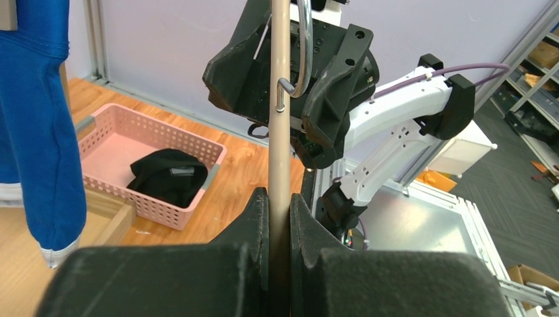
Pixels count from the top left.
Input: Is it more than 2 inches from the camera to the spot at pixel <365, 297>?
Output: No.
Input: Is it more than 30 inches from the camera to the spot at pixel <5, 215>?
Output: No.
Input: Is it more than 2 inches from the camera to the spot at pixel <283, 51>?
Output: Yes.
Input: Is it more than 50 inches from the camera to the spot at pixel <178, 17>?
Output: No.
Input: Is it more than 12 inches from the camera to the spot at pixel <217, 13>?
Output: Yes.
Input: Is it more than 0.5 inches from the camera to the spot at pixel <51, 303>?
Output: Yes.
